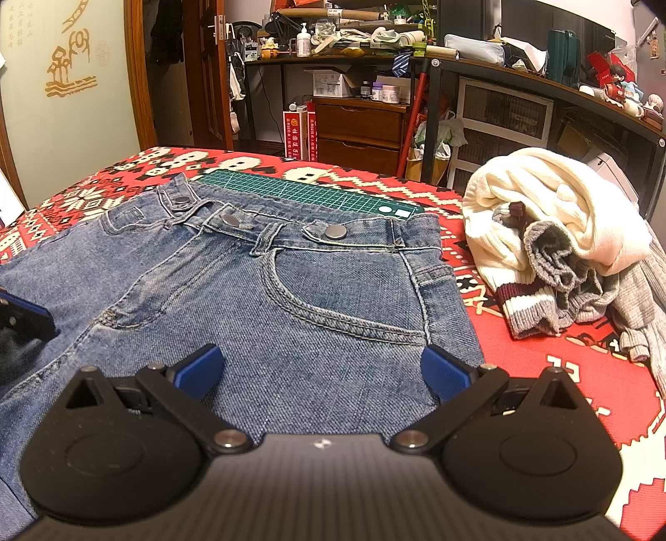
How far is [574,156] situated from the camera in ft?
2.929

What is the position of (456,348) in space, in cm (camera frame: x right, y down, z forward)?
(7.5, 4.2, 15.6)

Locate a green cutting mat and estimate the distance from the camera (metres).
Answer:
[308,192], 0.348 metres

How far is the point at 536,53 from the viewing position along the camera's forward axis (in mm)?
776

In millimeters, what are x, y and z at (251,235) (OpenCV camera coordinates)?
(-57, -30, 242)

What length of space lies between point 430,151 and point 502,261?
105.0 centimetres

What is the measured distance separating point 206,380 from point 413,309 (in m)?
0.123

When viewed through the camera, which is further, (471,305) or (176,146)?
(176,146)

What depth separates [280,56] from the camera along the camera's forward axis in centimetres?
139.5

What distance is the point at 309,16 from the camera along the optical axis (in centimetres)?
123.5

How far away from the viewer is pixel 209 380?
0.126 m

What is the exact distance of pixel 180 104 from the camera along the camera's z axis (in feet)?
7.561

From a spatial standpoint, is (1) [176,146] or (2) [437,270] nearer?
(2) [437,270]

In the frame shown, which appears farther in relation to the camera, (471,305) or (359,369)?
(471,305)

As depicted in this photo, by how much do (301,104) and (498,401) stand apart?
1.867m

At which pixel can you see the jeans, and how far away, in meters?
(333,291), 0.192 meters

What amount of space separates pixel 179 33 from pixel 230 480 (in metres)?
3.178

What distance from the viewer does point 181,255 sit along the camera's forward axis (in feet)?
0.706

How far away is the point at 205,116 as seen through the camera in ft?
7.117
